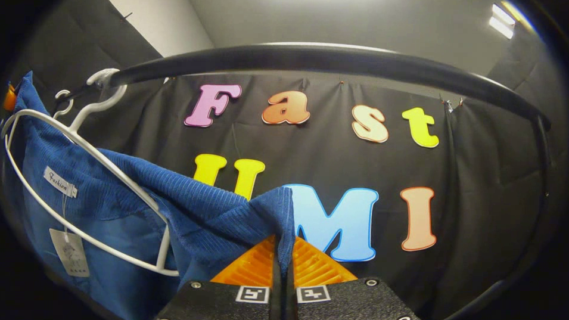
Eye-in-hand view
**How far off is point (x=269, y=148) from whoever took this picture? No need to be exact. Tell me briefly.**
The z-distance from the camera to point (x=269, y=148) is 30 inches.

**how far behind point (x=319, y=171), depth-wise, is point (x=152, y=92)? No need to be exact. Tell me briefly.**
The distance from the camera to point (x=152, y=92) exceeds that to point (x=319, y=171) by 10 inches.

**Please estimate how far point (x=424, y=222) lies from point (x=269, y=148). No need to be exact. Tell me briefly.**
distance from point (x=424, y=222) to point (x=269, y=148) is roughly 27 inches

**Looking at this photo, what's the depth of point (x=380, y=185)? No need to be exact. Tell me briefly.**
The camera is separated from point (x=380, y=185) by 24 inches.

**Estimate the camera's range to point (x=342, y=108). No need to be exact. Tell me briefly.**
Point (x=342, y=108) has a depth from the camera of 33 inches.

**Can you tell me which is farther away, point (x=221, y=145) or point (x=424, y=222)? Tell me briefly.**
Between point (x=221, y=145) and point (x=424, y=222), the one lying at greater depth is point (x=221, y=145).

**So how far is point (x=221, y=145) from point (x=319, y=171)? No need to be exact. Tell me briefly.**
Between point (x=221, y=145) and point (x=319, y=171), the distance is 17 inches.

